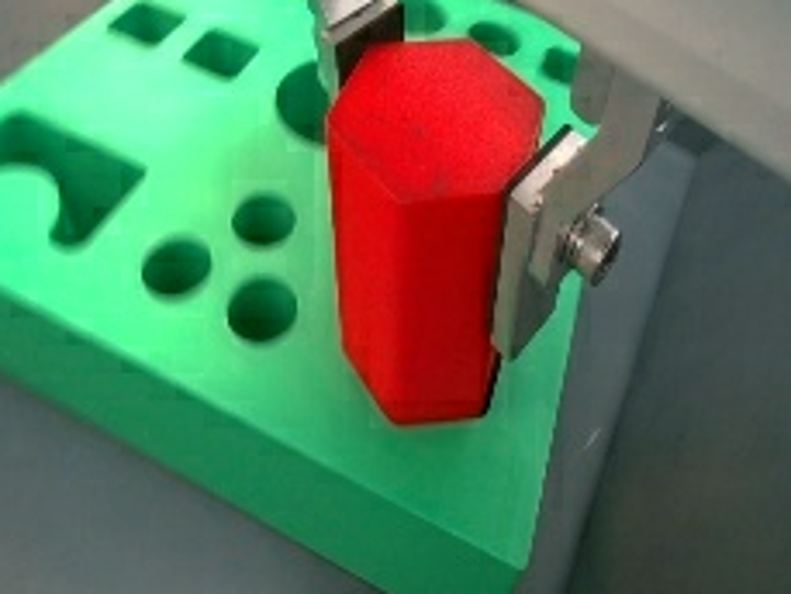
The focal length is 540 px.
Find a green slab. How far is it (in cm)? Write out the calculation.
Location: (129, 281)
Endpoints: (53, 50), (509, 591)
Size in the image = √((509 - 53)² + (591 - 50)²) = 708 px
Real size ≈ 23.9 cm
Distance from the camera = focal length · real size / size in the image = 540 · 23.9 / 708 = 18.2 cm
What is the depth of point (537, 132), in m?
0.124
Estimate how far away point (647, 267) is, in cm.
27.2
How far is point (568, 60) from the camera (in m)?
0.274
